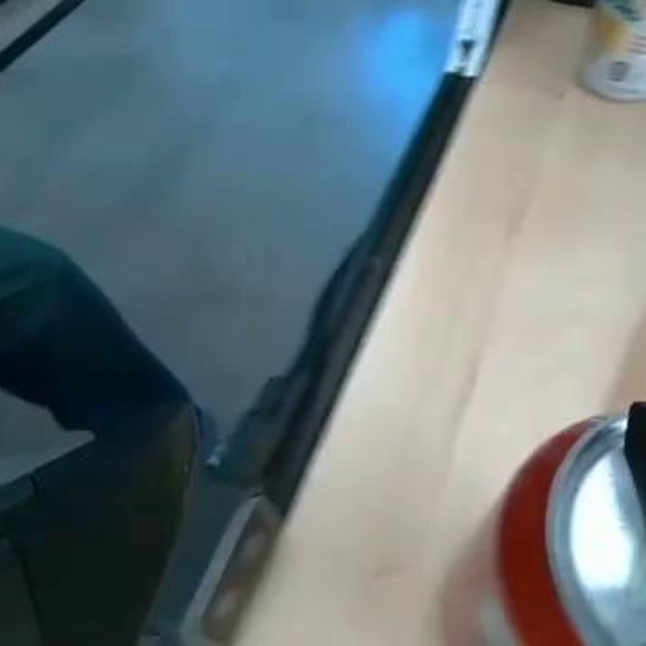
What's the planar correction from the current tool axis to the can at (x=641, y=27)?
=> 0.139 m to the right, then 0.096 m up
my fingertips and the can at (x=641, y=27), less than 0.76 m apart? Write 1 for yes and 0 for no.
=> 1
